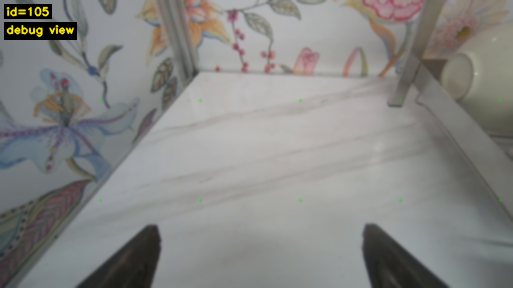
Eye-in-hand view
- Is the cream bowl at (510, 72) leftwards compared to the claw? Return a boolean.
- false
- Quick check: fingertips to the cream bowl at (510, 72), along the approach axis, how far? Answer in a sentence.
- The fingertips would draw level with the cream bowl at (510, 72) after a forward move of 12.5 centimeters.
